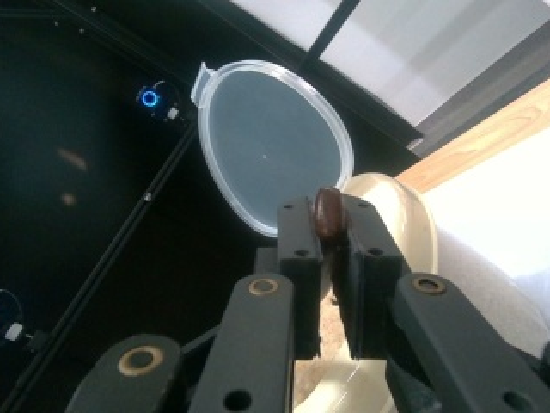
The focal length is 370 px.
Measured from the camera, the point at 420,55 sits behind the point at 61,341 by 71.5 centimetres.
Weighing the point at 212,98 against the point at 449,224 for camera distance, the nearer is the point at 212,98.
By my estimate, the point at 538,135 is 34.6 centimetres from the camera.
The picture puts the point at 366,109 at a depth of 203.4 centimetres.
